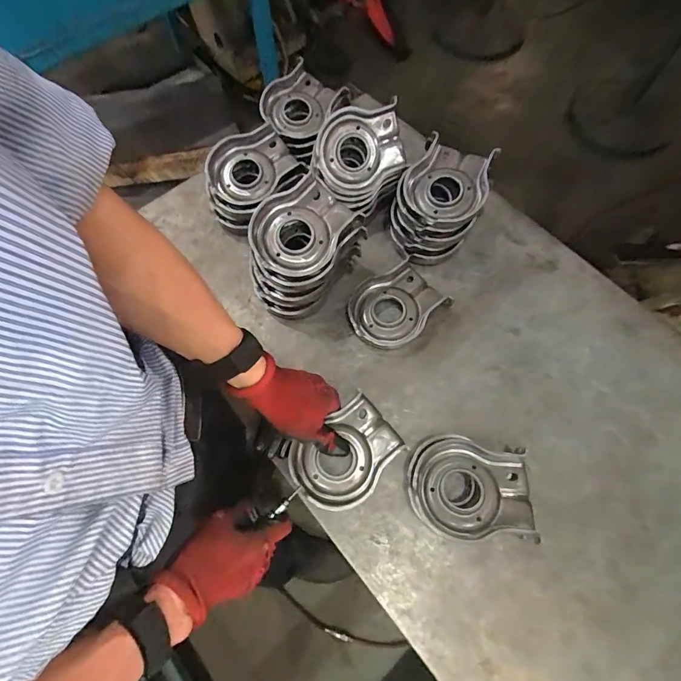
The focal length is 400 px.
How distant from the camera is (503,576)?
421 millimetres

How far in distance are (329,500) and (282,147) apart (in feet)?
1.610

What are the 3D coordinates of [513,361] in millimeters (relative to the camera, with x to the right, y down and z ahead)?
(225, 27, 518)

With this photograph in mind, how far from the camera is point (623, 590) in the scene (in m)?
0.421

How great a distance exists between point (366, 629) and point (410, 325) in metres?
0.908

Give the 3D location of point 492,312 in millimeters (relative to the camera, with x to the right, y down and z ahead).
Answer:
(208, -39, 546)

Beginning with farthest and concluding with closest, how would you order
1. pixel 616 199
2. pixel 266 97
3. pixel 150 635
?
pixel 616 199 → pixel 266 97 → pixel 150 635

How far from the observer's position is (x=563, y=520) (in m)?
0.451

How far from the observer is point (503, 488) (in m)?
0.432

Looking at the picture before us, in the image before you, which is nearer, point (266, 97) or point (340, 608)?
point (266, 97)

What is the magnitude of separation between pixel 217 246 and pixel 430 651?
0.562 metres

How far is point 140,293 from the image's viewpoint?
29.2 cm

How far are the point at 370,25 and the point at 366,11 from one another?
0.204 feet

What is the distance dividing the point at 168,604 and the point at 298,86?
706mm

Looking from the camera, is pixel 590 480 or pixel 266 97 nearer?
pixel 590 480

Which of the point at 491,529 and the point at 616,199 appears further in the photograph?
the point at 616,199

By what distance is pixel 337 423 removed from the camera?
470 millimetres

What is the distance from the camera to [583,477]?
464 mm

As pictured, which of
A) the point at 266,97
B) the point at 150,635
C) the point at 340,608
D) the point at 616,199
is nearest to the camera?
the point at 150,635

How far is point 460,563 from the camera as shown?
424mm

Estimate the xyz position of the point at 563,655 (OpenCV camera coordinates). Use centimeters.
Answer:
(22.2, 31.3, 39.5)

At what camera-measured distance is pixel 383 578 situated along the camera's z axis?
42.3 centimetres

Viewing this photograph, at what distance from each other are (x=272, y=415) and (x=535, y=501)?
32.2 centimetres
